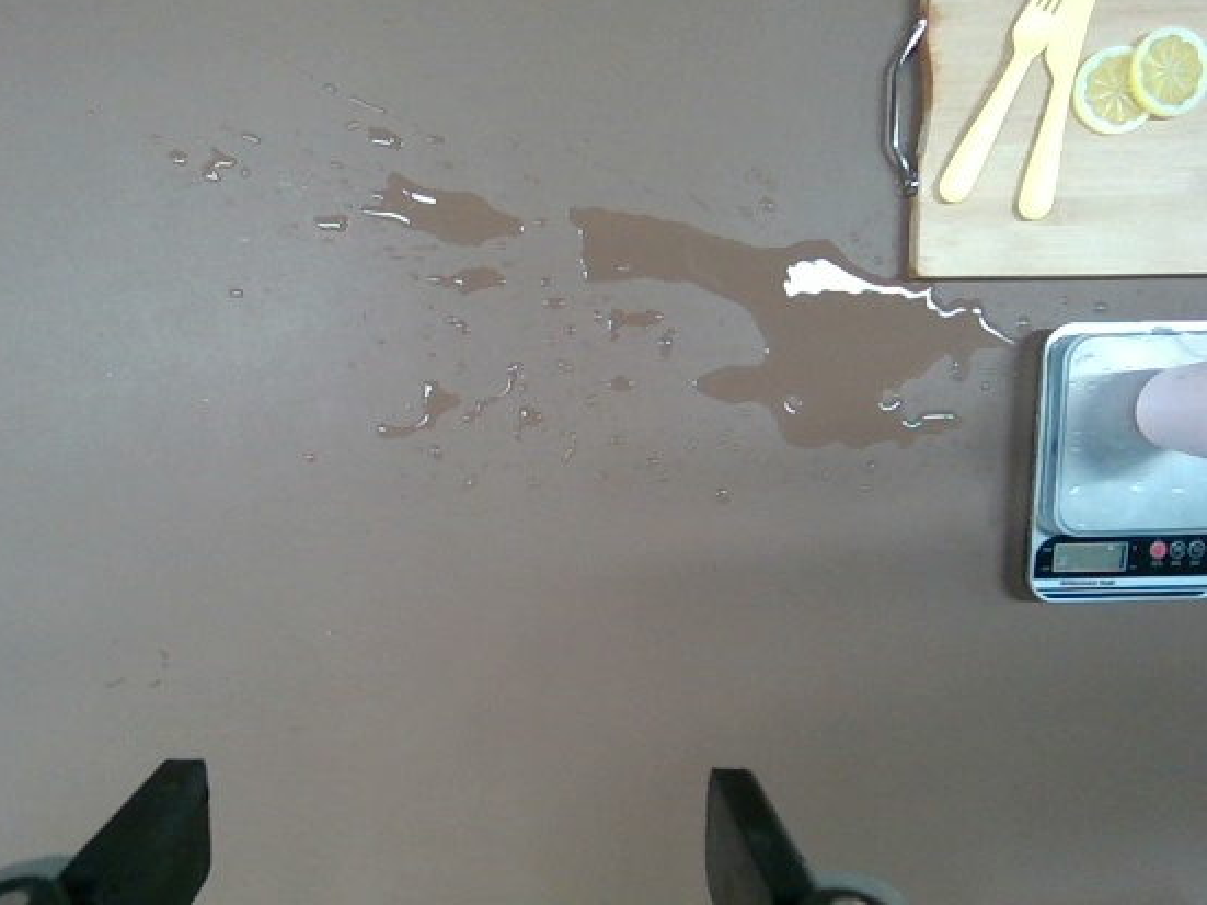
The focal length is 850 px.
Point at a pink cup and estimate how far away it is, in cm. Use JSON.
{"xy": [1175, 410], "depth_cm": 54.9}
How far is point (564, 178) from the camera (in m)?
0.60
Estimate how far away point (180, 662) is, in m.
0.65
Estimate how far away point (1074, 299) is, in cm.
61.4
